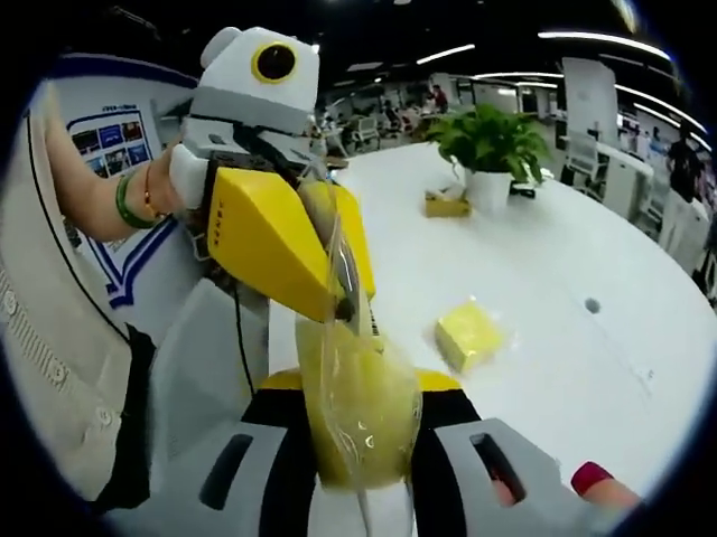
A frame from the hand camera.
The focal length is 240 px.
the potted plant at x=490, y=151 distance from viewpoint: 19 in
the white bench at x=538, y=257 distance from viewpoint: 17 in
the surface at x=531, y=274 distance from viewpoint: 16 in
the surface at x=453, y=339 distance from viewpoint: 12 in
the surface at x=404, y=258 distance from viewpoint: 21 in
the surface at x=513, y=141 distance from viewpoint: 18 in
